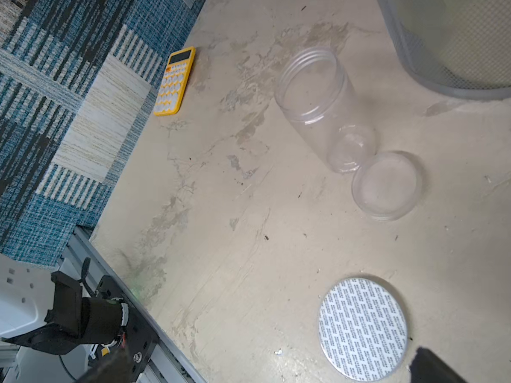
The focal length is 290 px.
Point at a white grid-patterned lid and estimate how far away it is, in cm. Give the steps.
Position in the image: (363, 329)
Edges: (318, 329), (407, 329)
Size in the image = 407 - 318 = 89 px
Actual size ≈ 8.3 cm
Depth = focal length × actual size / size in the image = 290 × 8.3 / 89 = 27.0 cm
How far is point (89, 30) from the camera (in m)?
0.60
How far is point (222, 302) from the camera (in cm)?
37.7
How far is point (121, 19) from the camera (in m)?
0.63
